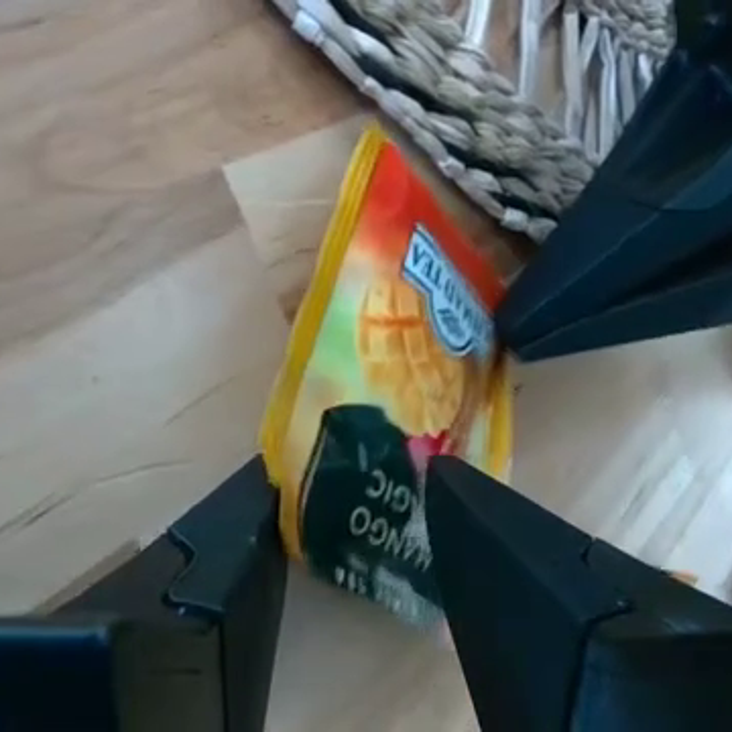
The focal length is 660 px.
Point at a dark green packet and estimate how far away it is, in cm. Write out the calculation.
Pixel: (364, 531)
Edge pixels: (344, 405), (375, 600)
Apparent span = √((375 − 344)² + (600 − 405)²) = 197 px
Real span ≈ 3.2 cm
Distance from the camera = focal length × real span / apparent span = 660 × 3.2 / 197 = 10.7 cm
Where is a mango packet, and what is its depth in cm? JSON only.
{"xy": [391, 395], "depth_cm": 11.0}
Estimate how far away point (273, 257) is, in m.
0.10
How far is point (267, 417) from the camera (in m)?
0.10
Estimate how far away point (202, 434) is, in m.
0.10
